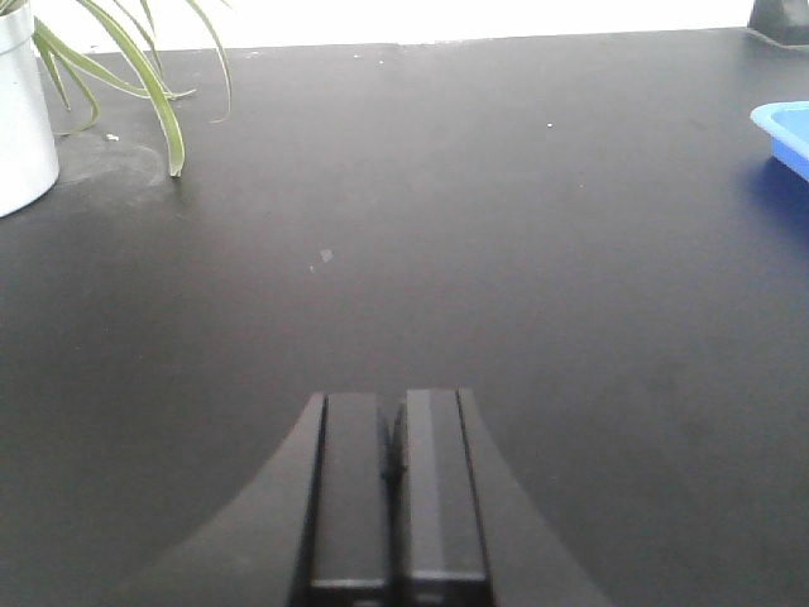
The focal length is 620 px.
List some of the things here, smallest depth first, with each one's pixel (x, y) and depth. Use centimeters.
- black plastic object: [441, 562], 7.7 cm
- black plastic object: [350, 563], 7.9 cm
- blue plastic tray: [786, 123], 50.4 cm

